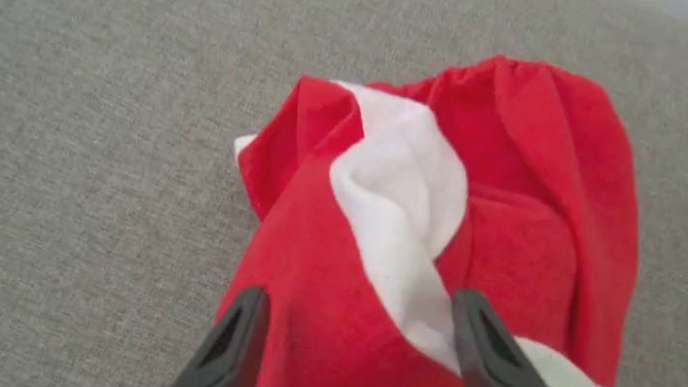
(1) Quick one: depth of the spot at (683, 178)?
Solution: 248 millimeters
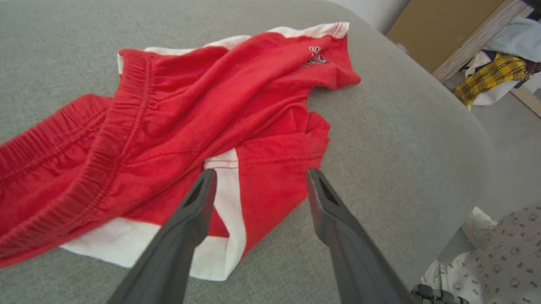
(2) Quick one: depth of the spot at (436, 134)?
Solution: 308 millimeters
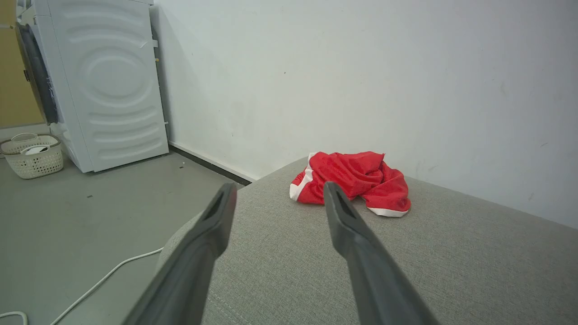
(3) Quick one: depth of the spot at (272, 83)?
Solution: 877 millimeters
